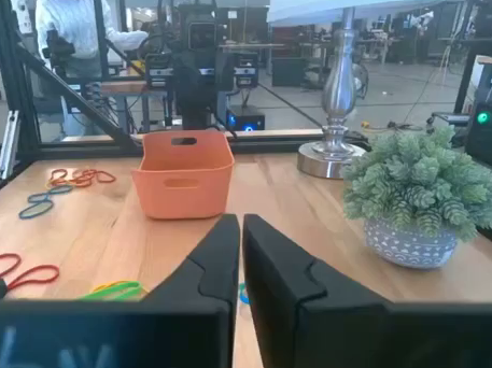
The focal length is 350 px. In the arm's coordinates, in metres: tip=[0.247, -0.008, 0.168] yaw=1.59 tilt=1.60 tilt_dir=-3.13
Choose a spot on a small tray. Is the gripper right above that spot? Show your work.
Small tray: pixel (183, 177)
Where the gripper would land: below the image
Offset right in the image ≈ -0.041 m
Offset up in the image ≈ 0.334 m
Image right, in the arm's axes = (cos(yaw), sin(yaw)) = (cos(1.59), sin(1.59)) = (-0.019, 1.000)
Image up, in the arm's axes = (-sin(yaw), cos(yaw)) = (-1.000, -0.019)
Move = offset right × image right + offset up × image up = -0.041 × (-0.019, 1.000) + 0.334 × (-1.000, -0.019) = (-0.333, -0.047) m
New position = tip + move = (0.247, -0.008) + (-0.333, -0.047) = (-0.086, -0.055) m
Length of the move = √((-0.333)² + (-0.047)²) = 0.336 m
Lined up (within 0.02 m)? 0.336 ≥ 0.02, so no
